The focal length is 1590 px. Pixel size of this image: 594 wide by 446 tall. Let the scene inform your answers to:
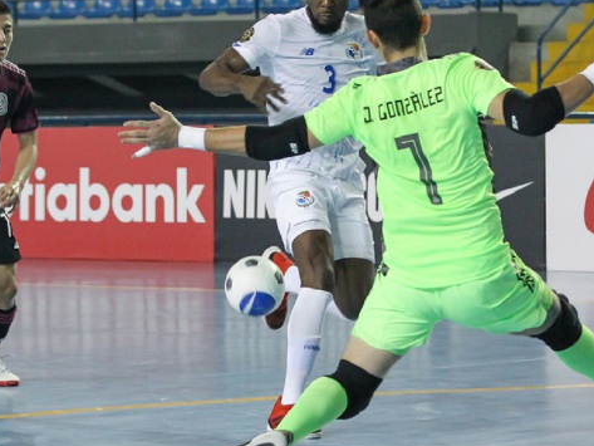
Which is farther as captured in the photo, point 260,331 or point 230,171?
point 230,171

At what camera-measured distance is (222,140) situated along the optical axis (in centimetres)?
606

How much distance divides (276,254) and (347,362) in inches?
134

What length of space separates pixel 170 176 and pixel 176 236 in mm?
682

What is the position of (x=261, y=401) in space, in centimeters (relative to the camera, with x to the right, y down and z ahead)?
(-18, 92, 823)

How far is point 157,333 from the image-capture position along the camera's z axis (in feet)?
37.5

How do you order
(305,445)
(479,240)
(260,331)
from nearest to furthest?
1. (479,240)
2. (305,445)
3. (260,331)

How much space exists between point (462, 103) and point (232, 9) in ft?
59.4

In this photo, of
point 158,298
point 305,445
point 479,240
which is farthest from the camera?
point 158,298

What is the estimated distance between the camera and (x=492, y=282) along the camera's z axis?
5.67m

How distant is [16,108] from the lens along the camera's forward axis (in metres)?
9.14

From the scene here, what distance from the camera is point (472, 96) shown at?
5.60 m

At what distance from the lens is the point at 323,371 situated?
9.31m

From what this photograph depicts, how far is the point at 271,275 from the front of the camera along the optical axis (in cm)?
785

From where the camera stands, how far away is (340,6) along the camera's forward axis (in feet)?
25.3

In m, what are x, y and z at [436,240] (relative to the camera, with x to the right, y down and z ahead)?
(0.50, 0.06, 5.75)

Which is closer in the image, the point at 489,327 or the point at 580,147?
the point at 489,327

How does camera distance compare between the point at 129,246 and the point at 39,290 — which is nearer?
the point at 39,290

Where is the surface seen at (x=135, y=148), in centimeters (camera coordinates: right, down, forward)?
(-181, -83, 1783)

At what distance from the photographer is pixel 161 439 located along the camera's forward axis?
23.4ft

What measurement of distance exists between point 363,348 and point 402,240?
1.38ft

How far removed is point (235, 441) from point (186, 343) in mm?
3768

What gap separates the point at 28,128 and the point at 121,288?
229 inches
